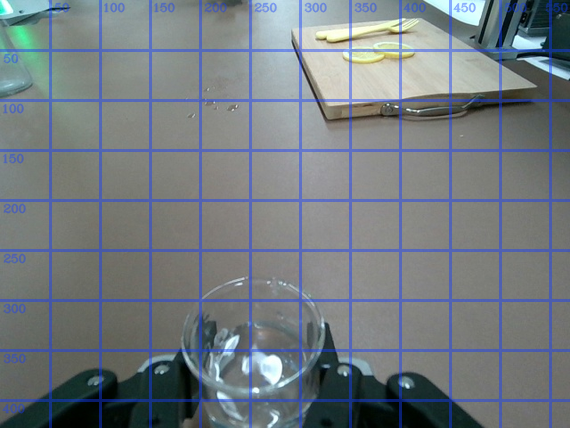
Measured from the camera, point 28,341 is 19.6 cm away.
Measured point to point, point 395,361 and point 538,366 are 7.0 cm apart.
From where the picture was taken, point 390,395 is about 10.6 cm away.
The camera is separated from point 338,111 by 37.2 cm.
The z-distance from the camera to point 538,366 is 17.0 cm.
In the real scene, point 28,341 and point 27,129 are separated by 31.4 cm, point to point.
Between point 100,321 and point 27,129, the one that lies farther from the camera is point 27,129.
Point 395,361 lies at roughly 17.6 cm from the camera.
